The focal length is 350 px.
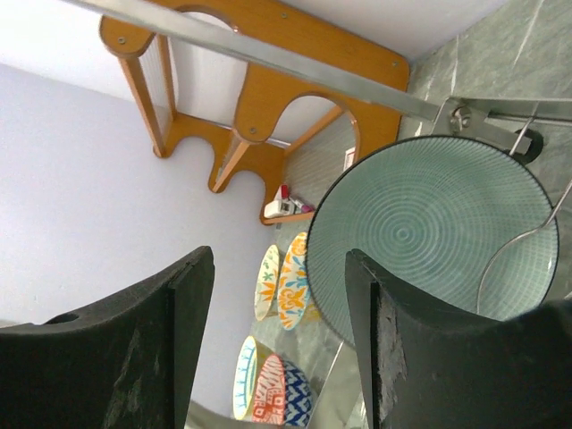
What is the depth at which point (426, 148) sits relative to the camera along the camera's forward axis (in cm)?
15.5

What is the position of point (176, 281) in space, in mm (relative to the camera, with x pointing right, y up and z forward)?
(-34, -20, 103)

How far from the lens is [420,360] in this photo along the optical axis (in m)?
0.064

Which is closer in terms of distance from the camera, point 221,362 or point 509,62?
point 509,62

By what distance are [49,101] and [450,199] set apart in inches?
33.11

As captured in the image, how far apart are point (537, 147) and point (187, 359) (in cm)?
23.5

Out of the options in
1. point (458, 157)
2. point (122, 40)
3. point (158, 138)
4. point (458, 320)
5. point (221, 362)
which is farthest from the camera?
point (221, 362)

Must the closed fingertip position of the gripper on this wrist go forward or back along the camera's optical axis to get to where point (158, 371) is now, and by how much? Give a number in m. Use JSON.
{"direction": "back", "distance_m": 0.064}

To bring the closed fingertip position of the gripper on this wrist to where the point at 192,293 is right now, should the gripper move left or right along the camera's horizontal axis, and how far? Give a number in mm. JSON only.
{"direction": "left", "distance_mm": 30}

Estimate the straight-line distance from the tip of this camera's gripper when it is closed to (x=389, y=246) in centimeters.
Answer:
6.5

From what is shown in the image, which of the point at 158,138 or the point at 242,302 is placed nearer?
the point at 158,138

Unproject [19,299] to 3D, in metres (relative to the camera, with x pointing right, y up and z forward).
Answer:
(-0.559, -0.180, 0.710)

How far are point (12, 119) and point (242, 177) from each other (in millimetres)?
483

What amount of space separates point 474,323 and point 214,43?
0.165 metres

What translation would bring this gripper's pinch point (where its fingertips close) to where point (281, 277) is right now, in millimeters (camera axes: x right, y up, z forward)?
(-12, -75, 343)

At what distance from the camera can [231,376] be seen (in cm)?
82.4

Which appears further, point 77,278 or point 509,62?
point 77,278

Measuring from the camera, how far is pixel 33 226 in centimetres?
71.9

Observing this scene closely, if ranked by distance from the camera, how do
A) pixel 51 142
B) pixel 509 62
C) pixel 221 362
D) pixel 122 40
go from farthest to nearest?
pixel 221 362 > pixel 51 142 > pixel 122 40 > pixel 509 62

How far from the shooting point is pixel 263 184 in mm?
854

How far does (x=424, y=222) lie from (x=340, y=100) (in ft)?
0.744

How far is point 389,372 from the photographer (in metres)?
0.084

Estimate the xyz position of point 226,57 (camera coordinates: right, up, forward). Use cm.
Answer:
(-9.2, 21.6, 48.9)

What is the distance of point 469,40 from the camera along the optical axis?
0.313 meters

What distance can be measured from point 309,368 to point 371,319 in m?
0.400

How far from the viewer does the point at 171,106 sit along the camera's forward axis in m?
0.710

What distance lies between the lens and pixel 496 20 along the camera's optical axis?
11.28 inches
